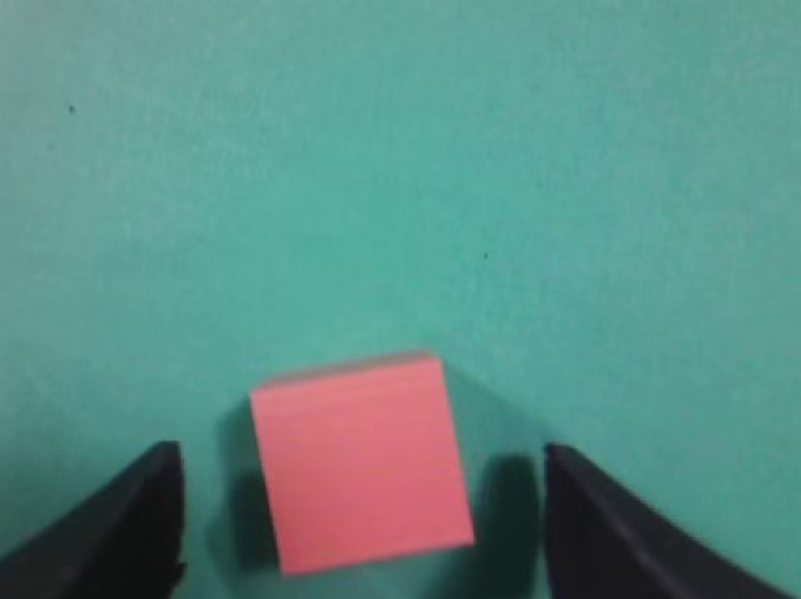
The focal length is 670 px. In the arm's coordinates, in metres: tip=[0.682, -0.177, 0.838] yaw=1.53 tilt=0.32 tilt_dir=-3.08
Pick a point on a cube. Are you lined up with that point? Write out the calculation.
Cube: pixel (359, 461)
Spot straight below the gripper: (359, 444)
Gap right in the image ≈ 0.001 m
Gap up in the image ≈ 0.001 m
Image right, in the arm's axes = (cos(yaw), sin(yaw)) = (cos(1.53), sin(1.53)) = (0.041, 0.999)
Image up, in the arm's axes = (-sin(yaw), cos(yaw)) = (-0.999, 0.041)
Move = gap right × image right + gap up × image up = 0.001 × (0.041, 0.999) + 0.001 × (-0.999, 0.041) = (-0.001, 0.001) m
New position = tip + move = (0.682, -0.177) + (-0.001, 0.001) = (0.681, -0.176) m
Distance to move = √((-0.001)² + 0.001²) = 0.001 m
Lined up (within 0.02 m)? 0.001 < 0.02, so yes
